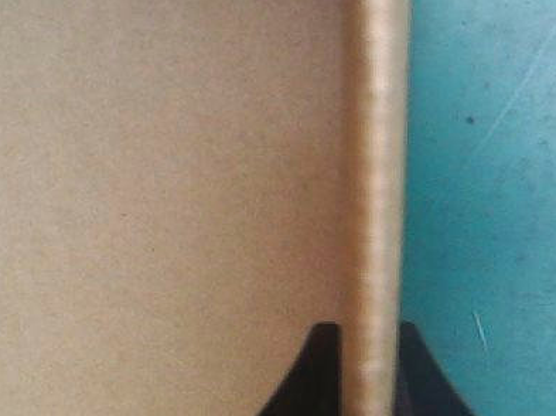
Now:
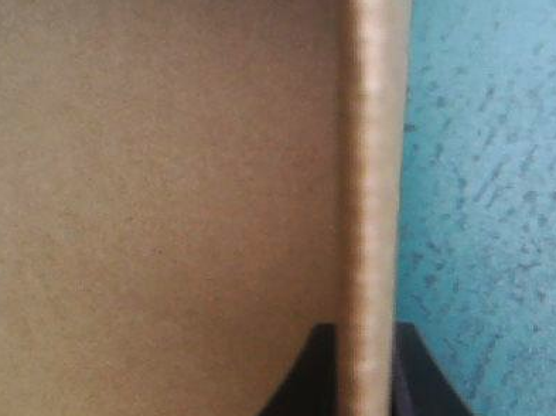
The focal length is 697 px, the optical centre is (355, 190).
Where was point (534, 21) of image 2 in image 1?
out of view
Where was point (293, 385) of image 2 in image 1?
on the gripper
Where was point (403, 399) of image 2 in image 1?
on the gripper
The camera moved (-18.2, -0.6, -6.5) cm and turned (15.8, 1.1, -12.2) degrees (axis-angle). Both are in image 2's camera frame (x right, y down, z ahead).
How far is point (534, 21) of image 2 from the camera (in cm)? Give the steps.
Same point in image 1: out of view, so can't triangulate
Estimated depth ≈ 26.6 cm
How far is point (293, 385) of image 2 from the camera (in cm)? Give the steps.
Same point in image 1: it moves with the camera, so can't triangulate
Estimated depth ≈ 9.5 cm
